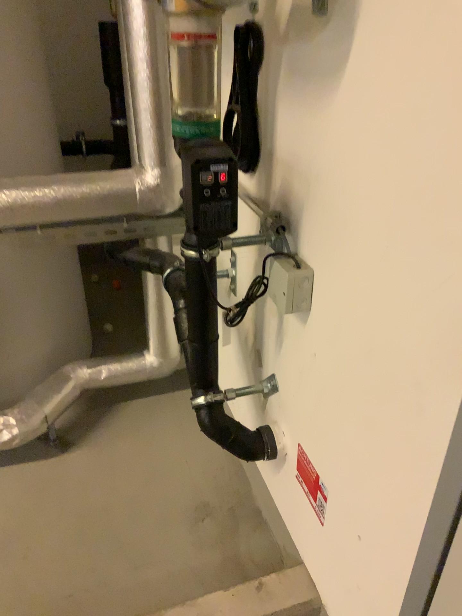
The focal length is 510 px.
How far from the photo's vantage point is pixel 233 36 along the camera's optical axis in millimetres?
1014

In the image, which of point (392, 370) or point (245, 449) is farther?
point (245, 449)

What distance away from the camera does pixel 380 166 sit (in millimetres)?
621

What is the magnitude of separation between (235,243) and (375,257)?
17.8 inches

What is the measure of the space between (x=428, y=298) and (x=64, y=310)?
137 centimetres

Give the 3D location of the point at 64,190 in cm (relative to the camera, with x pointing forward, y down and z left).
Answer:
(114, -25, 37)

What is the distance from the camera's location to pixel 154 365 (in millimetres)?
1671

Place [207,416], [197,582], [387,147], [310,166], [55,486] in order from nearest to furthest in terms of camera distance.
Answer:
[387,147]
[310,166]
[207,416]
[197,582]
[55,486]

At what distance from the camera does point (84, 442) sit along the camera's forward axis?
5.29ft

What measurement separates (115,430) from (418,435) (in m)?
1.22

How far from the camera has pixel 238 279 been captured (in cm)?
110

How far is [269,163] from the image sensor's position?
977 mm

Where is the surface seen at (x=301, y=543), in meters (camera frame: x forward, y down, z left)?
(1.11, 0.53, -0.15)

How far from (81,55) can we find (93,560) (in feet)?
6.64

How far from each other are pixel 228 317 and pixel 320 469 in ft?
1.08

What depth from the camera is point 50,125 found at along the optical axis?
157 centimetres

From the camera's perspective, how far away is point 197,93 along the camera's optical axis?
82 cm

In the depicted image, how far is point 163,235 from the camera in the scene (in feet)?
4.58

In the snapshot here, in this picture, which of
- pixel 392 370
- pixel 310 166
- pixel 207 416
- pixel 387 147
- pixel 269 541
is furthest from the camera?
pixel 269 541

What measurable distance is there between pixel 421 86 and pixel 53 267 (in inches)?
51.7

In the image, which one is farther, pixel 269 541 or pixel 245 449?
pixel 269 541

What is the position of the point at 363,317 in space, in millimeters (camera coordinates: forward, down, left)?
(719, 23, -187)

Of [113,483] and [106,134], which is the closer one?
[113,483]
